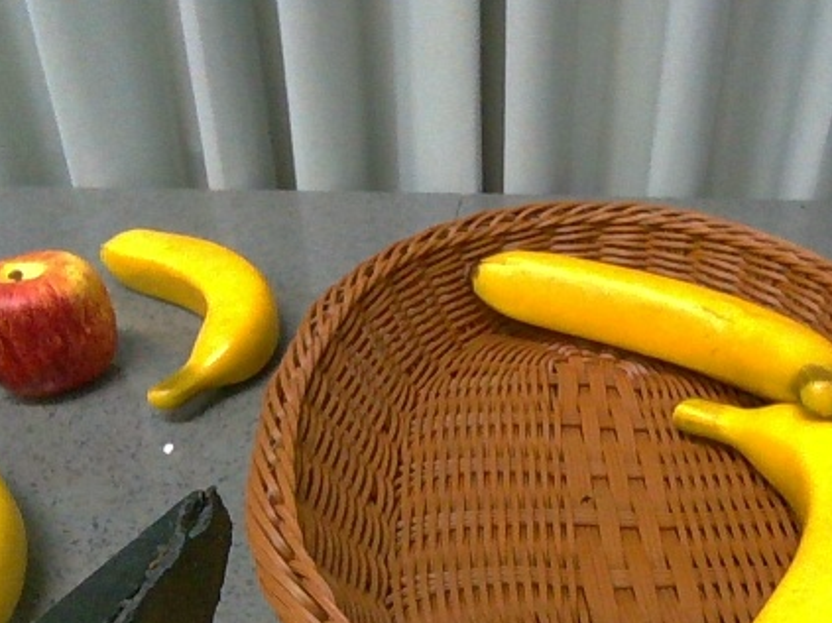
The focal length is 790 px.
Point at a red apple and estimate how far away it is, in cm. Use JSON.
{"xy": [30, 317], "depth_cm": 36.0}
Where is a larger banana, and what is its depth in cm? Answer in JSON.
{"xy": [695, 327], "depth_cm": 36.0}
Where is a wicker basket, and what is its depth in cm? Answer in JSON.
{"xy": [516, 572], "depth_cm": 28.0}
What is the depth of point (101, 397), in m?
0.393
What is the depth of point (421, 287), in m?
0.386
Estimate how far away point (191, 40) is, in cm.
59.7
